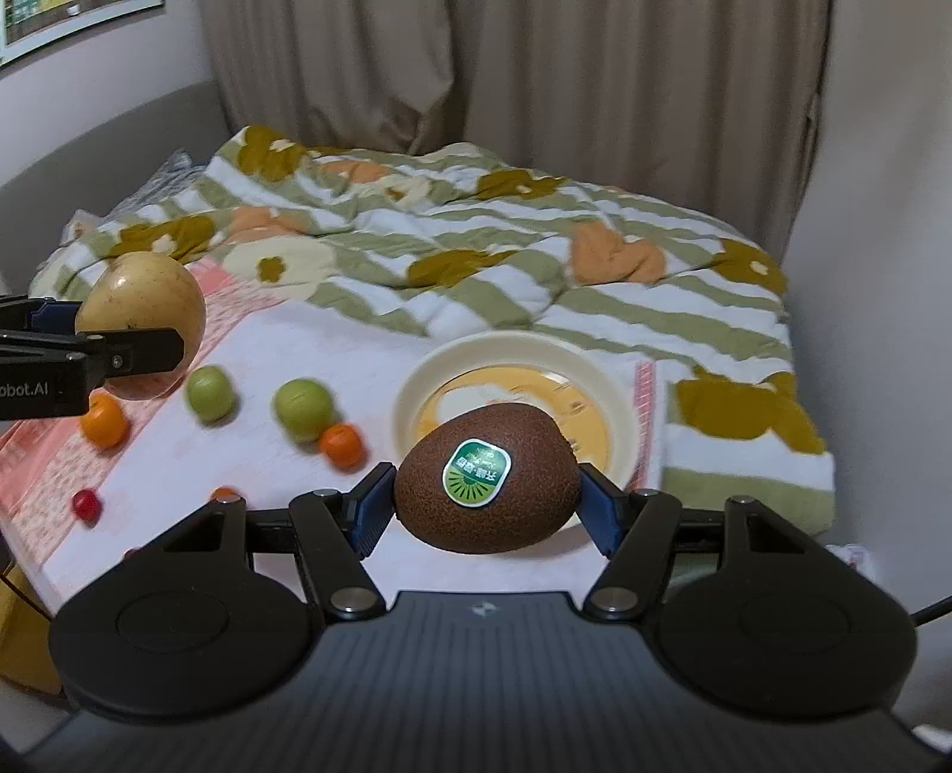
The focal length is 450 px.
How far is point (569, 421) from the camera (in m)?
0.377
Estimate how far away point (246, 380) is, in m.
0.414
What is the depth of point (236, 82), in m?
1.305
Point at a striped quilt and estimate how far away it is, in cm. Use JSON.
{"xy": [451, 242], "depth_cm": 95.8}
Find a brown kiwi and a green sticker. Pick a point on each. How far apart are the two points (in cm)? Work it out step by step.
Brown kiwi: pixel (536, 497), depth ≈ 11.8 cm
Green sticker: pixel (474, 476), depth ≈ 11.9 cm
Difference across the image ≈ 1.8 cm
Depth difference = 11.9 - 11.8 = 0.1 cm
Straight-line distance = sqrt(difference across the image^2 + depth difference^2) = sqrt(1.8^2 + 0.1^2) = 1.8 cm
